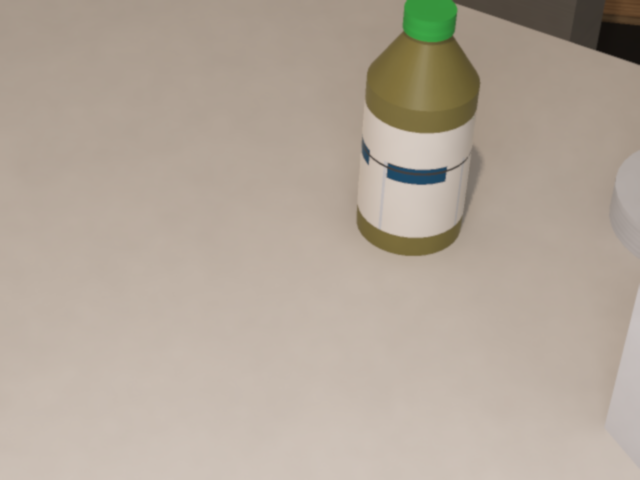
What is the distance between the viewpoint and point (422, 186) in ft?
2.81

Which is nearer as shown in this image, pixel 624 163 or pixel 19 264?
pixel 19 264

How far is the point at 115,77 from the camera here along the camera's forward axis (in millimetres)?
1028

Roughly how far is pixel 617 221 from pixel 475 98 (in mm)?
140

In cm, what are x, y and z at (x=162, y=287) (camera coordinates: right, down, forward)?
(-9.3, 2.8, 86.3)

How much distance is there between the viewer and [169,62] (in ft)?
3.43

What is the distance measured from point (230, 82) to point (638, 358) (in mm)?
403

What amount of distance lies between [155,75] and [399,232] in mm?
249

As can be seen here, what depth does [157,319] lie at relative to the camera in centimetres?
84.2

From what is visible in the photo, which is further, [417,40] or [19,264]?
[19,264]

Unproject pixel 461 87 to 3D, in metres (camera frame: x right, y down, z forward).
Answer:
(0.081, -0.087, 0.829)

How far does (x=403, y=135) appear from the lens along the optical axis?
2.745 feet

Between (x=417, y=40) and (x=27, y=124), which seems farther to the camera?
(x=27, y=124)

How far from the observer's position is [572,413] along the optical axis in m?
0.80

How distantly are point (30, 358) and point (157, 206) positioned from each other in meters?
0.15

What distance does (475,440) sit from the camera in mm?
780

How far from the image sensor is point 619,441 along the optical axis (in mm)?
781

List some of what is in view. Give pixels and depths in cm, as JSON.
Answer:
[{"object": "bottle", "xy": [417, 135], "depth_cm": 83.4}]
